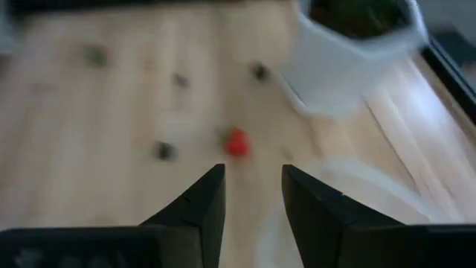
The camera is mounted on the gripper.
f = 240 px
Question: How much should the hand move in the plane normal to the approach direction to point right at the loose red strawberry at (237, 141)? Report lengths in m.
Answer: 0.010 m to the left, 0.059 m down

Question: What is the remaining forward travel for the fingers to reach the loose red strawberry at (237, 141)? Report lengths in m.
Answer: 0.183 m

